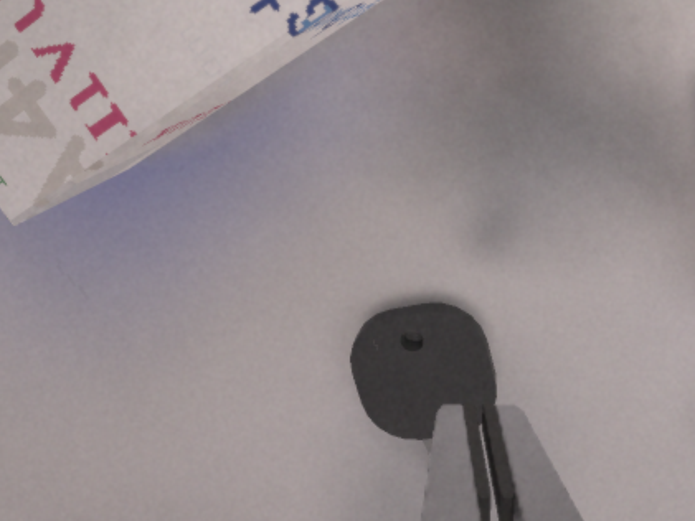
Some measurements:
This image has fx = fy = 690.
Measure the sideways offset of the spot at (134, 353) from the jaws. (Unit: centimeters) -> 6.0 cm left
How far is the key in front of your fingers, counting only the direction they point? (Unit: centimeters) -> 2.7 cm
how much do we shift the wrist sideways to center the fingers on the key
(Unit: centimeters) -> 0.6 cm left
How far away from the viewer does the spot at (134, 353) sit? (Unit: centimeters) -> 13.0 cm
